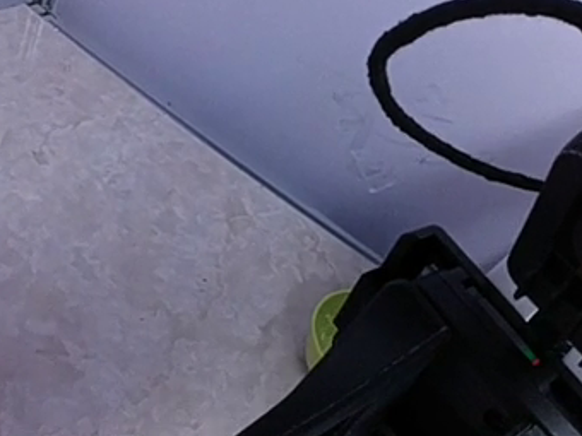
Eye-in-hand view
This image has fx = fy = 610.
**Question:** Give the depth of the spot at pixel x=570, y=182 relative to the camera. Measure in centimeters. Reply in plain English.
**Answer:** Along the camera's viewing axis, the spot at pixel x=570, y=182 is 10.1 cm out.

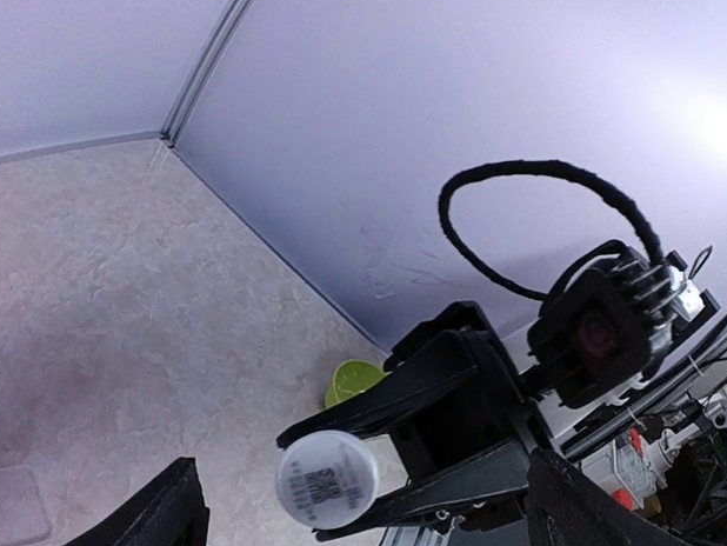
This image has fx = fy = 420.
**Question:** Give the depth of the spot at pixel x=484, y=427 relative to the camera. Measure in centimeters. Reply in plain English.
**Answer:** Along the camera's viewing axis, the spot at pixel x=484, y=427 is 15.6 cm out.

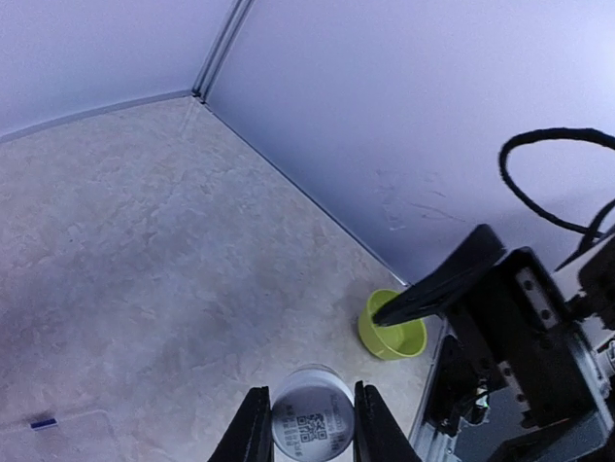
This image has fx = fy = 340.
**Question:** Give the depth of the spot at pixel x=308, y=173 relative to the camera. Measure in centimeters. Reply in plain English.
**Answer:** Along the camera's viewing axis, the spot at pixel x=308, y=173 is 73.0 cm out.

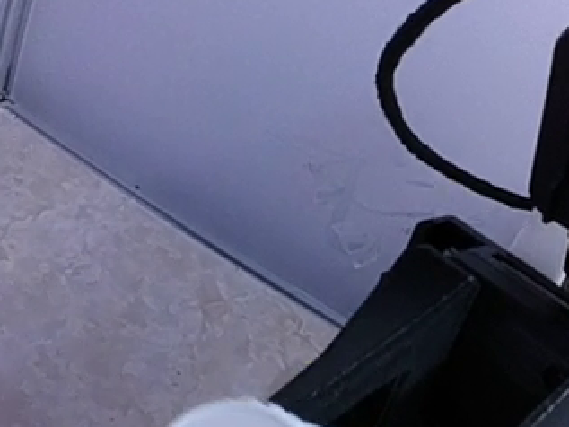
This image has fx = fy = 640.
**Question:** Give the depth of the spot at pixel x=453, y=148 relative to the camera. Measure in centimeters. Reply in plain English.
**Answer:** Along the camera's viewing axis, the spot at pixel x=453, y=148 is 61.3 cm out.

